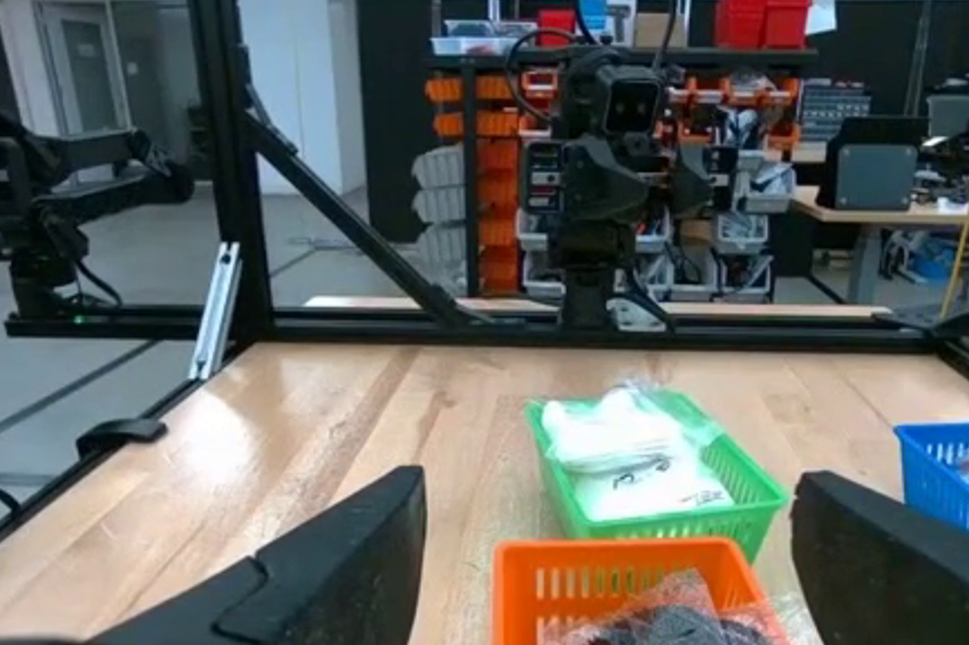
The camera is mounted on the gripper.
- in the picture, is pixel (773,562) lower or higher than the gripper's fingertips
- Lower.
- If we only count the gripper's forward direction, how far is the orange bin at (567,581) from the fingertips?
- 19.0 centimetres.
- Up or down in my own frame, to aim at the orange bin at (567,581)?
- Down.
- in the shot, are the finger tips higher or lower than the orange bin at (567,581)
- Higher.
